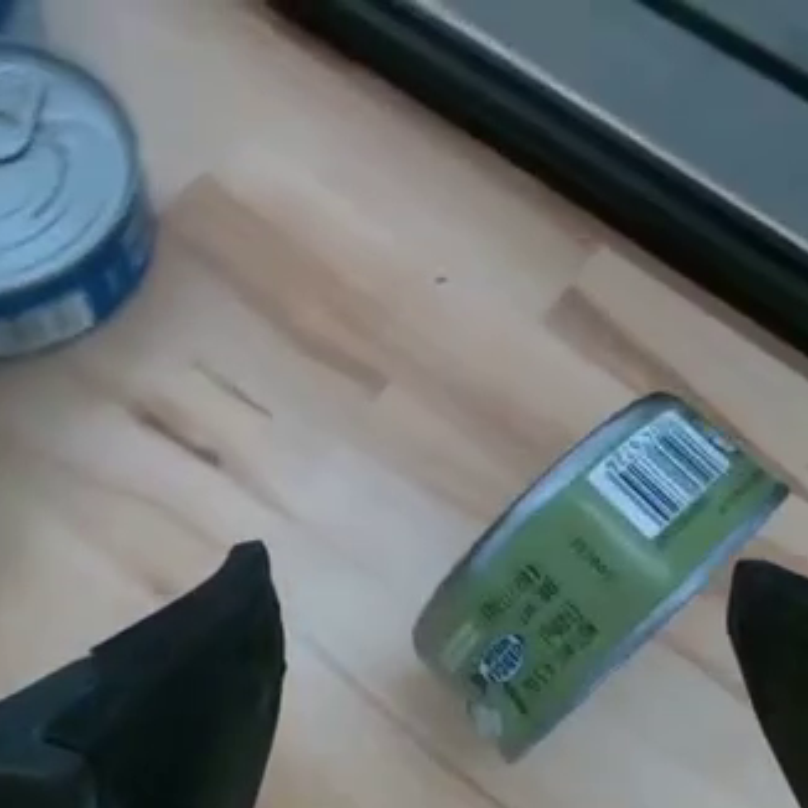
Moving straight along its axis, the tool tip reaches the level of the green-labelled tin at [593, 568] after 3.1 centimetres.
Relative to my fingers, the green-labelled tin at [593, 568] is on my right.
